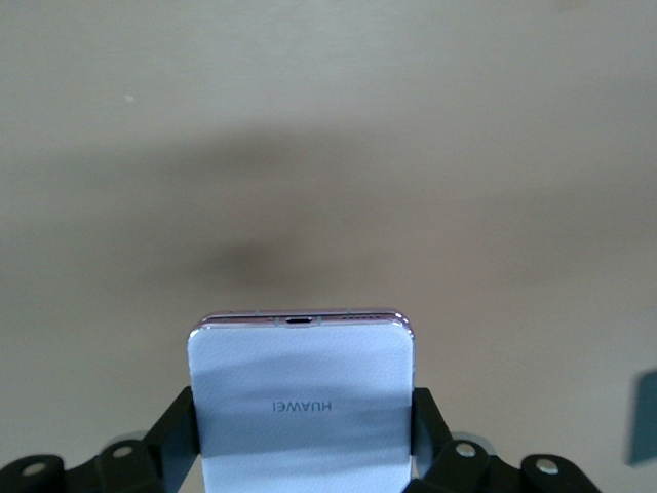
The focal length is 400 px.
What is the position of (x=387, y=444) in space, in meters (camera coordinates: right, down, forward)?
(0.019, 0.066, 0.136)

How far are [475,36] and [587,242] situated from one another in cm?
21.8

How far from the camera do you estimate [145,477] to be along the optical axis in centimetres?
9.5

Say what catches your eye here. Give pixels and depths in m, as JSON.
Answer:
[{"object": "phone", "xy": [303, 391], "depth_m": 0.130}]

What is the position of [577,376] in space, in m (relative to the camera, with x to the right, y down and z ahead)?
(0.271, 0.138, 0.435)

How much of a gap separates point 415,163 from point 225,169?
148 mm

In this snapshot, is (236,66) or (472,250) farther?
(472,250)

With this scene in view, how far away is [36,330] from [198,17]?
0.899ft

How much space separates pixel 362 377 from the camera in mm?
130

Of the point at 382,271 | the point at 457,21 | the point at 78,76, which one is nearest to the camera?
the point at 78,76

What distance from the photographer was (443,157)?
1.048 ft

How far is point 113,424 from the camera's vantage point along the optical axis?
1.207 feet

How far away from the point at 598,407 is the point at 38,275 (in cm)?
58.5

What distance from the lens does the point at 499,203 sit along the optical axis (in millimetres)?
342

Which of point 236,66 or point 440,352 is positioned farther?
point 440,352

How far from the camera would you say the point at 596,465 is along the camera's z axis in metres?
0.500

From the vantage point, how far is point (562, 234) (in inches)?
14.33

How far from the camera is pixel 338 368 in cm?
12.8
